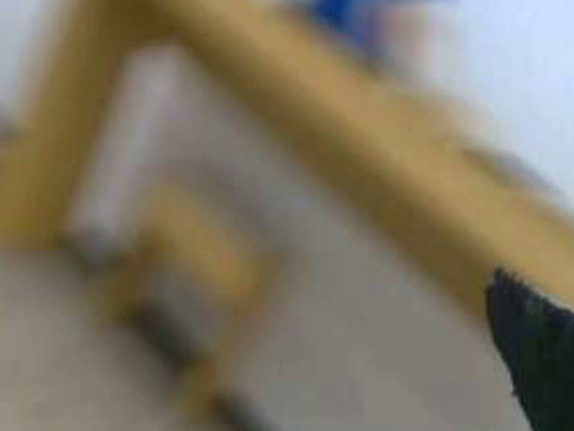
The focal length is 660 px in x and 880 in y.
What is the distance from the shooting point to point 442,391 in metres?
1.79

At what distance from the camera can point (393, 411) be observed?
5.971ft

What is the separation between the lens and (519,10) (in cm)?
172.0

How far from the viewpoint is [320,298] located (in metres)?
1.87

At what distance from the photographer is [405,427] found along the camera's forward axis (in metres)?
1.80

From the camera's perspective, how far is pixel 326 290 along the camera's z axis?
1864mm

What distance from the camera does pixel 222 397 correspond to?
191.4 cm

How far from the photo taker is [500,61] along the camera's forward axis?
1.73m

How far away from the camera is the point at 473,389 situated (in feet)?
5.80
